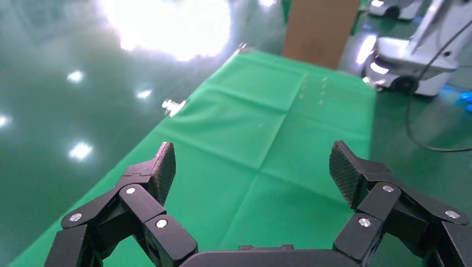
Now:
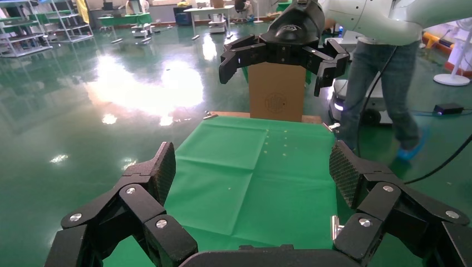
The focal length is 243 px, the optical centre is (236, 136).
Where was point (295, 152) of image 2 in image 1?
[332, 101]
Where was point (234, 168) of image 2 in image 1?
[266, 106]
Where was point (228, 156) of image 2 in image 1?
[261, 93]
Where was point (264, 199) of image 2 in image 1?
[296, 142]
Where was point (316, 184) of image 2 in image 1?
[351, 137]
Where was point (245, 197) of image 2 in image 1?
[276, 136]
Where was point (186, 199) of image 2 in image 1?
[216, 128]
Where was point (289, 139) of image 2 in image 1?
[327, 88]
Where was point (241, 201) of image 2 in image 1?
[272, 140]
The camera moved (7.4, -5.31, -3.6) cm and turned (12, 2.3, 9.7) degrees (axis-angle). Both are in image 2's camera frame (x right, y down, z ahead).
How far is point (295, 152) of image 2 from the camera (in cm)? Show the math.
Match in image 1: (332, 101)
Lens distortion: small
Corrected for the turn = (332, 101) rotated by (-12, -2.3, -9.7) degrees = (317, 138)
Shift in x = 317 - 295 = 22 px
Pixels from centre = 317 - 236 = 81 px
Depth = (focal length × move right - pixels from centre × move ahead) / shift = (243 × 7.4 - 81 × (-3.6)) / 22 = (1798.2 - (-291.6)) / 22 = 2089.8 / 22 = 95.0 cm
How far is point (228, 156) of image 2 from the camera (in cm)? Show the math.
Match in image 1: (261, 93)
Lens distortion: small
Corrected for the turn = (261, 93) rotated by (-12, -2.3, -9.7) degrees = (248, 141)
Shift in x = 248 - 228 = 20 px
Pixels from centre = 248 - 236 = 12 px
Depth = (focal length × move right - pixels from centre × move ahead) / shift = (243 × 7.4 - 12 × (-3.6)) / 20 = (1798.2 - (-43.2)) / 20 = 1841.4 / 20 = 92.1 cm
